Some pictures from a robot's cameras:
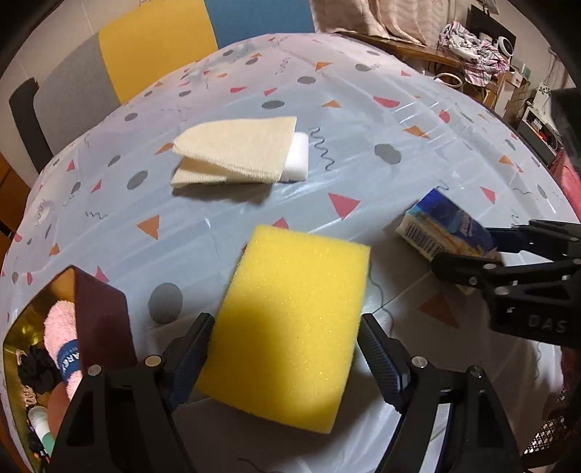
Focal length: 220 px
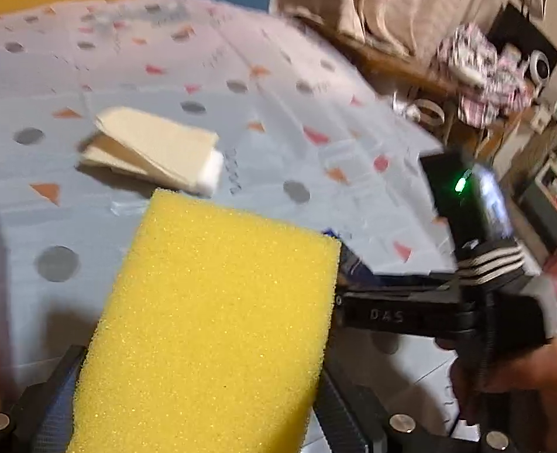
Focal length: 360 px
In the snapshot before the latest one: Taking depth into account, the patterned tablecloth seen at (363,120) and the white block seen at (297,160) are 5.2 inches apart.
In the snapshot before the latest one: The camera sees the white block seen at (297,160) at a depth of 6.7 inches.
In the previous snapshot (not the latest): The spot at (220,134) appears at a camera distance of 6.6 inches.
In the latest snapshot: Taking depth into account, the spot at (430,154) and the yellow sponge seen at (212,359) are 6.2 inches apart.
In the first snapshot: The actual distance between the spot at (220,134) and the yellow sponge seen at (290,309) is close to 6.2 inches.
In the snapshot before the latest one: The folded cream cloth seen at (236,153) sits 6.0 inches from the camera.
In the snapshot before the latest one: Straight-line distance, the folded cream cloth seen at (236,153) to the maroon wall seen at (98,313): 5.9 inches.
